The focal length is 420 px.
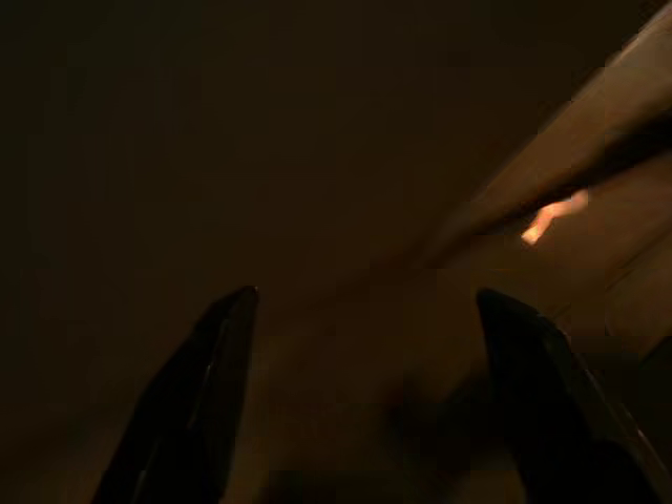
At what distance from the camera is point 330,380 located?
78.5cm

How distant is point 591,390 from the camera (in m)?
0.070

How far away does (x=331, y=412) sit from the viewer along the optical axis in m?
0.767

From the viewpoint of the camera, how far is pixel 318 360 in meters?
0.793

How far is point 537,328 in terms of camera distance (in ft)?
0.275

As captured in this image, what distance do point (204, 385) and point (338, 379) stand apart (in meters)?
0.751

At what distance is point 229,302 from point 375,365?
0.758 meters

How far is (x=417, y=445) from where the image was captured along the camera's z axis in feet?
2.562

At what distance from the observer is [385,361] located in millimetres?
824

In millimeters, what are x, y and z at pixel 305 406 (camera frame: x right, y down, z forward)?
(-59, 281, 760)

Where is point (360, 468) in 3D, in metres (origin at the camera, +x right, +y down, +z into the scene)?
(0.041, 0.389, 0.747)

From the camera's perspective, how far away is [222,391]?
7.9 cm

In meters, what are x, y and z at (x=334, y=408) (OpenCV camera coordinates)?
(-0.006, 0.289, 0.771)

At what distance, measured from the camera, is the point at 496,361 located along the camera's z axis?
0.092 meters
